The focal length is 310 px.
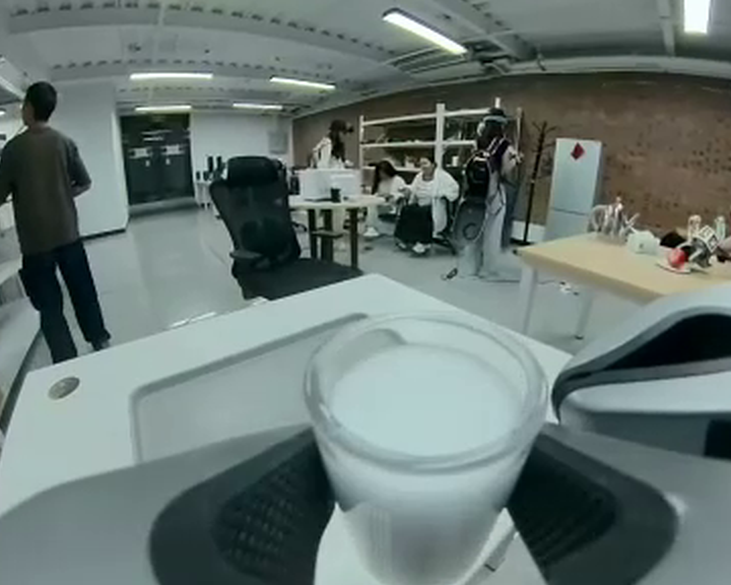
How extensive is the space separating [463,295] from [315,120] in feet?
14.715

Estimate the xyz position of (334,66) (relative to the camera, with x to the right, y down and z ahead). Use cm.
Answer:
(-64.1, -365.4, 433.2)

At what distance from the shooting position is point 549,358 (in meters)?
0.405

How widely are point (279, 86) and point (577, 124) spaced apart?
4879 mm

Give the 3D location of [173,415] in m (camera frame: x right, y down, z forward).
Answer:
(-0.217, 0.136, 0.315)

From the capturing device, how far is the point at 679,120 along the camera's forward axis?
1.859m

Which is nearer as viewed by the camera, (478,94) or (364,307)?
(364,307)

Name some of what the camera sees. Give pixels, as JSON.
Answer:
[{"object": "cup", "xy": [421, 441]}]

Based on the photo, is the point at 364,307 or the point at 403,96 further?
the point at 403,96

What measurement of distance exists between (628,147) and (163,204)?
751.5 centimetres

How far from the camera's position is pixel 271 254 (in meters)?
1.771

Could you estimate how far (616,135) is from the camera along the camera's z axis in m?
2.439

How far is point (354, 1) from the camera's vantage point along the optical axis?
7.695ft

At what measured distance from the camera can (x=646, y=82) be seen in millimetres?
1984

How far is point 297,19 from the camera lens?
2.765 meters

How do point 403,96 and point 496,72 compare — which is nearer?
point 496,72

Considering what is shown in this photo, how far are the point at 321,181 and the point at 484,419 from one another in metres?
2.328

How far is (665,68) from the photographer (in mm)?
1668
